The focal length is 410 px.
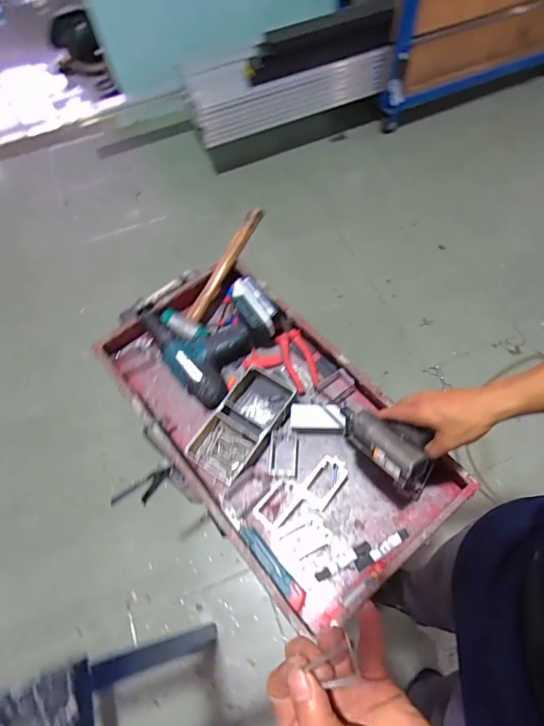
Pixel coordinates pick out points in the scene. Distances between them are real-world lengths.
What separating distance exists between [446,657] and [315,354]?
0.938 m

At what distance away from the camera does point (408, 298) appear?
5.564ft

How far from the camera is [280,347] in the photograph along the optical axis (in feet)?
2.728

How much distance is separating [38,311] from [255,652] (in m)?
1.481

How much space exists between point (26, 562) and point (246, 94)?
1.980m

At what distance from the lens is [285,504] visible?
68.7 cm

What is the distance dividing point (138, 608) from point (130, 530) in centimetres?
22.9

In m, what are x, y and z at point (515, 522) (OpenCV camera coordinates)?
(0.269, 0.176, 0.435)

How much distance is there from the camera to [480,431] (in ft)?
1.607

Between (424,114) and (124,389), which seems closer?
(124,389)

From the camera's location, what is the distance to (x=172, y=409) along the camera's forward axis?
0.786 metres

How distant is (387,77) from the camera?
6.441ft

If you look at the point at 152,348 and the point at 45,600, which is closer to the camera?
the point at 152,348

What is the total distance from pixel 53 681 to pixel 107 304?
1516 millimetres

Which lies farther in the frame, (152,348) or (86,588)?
(86,588)

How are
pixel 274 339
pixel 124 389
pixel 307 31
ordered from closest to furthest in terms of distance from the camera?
pixel 124 389 < pixel 274 339 < pixel 307 31

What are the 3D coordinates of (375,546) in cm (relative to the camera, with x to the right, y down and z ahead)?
(16.7, 29.5, 63.7)

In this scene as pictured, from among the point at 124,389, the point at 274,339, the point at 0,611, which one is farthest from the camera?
the point at 0,611

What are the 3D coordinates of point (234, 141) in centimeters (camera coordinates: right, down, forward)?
(-17.4, -104.4, 199.5)

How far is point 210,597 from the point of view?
1.193m

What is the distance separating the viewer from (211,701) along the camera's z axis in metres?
1.072

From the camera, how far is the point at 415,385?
146.9 cm

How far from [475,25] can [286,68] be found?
90.0cm
